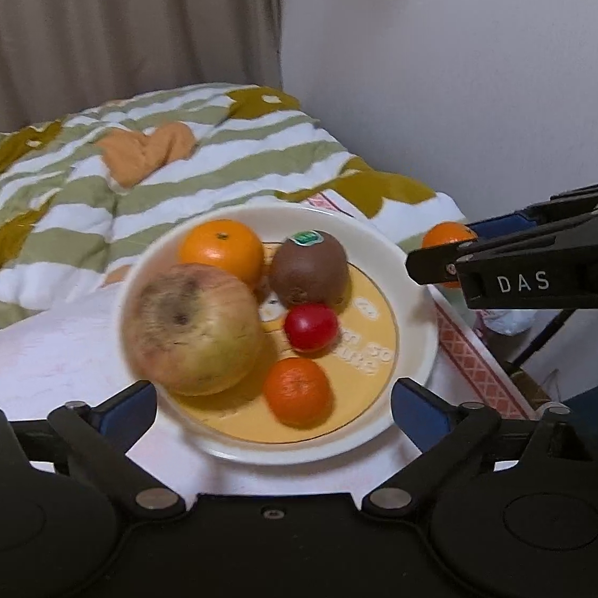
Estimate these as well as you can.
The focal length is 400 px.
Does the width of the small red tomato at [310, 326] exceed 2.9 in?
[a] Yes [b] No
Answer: [b] No
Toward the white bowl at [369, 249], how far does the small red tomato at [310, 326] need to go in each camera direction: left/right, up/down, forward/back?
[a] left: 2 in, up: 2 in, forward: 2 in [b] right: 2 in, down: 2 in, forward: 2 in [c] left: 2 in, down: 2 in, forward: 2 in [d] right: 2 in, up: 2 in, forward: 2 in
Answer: [d] right: 2 in, up: 2 in, forward: 2 in
